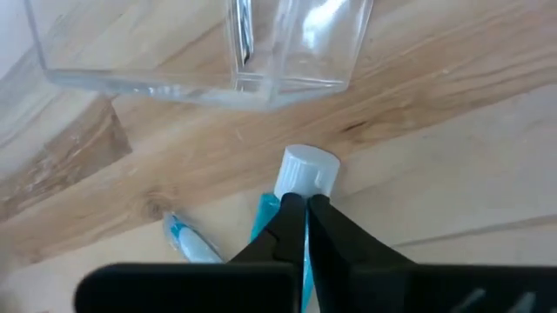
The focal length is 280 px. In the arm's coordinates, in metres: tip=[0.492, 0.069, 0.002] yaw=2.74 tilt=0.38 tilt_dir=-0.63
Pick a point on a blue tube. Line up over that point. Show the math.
Blue tube: pixel (265, 211)
Where the gripper would land: (312, 195)
Gap right in the picture ≈ -0.019 m
Gap up in the picture ≈ -0.009 m
Picture right, in the arm's axes = (cos(yaw), sin(yaw)) = (cos(2.74), sin(2.74)) = (-0.920, 0.391)
Picture up, in the arm's axes = (-sin(yaw), cos(yaw)) = (-0.391, -0.920)
Move = gap right · picture right + gap up · picture up = -0.019 · (-0.920, 0.391) + (-0.009) · (-0.391, -0.920) = (0.021, 0.001) m
New position = tip + move = (0.492, 0.069) + (0.021, 0.001) = (0.513, 0.070) m
Length of the move = √(0.021² + 0.001²) = 0.021 m
Lined up before the move (within 0.02 m)? 0.021 ≥ 0.02, so no
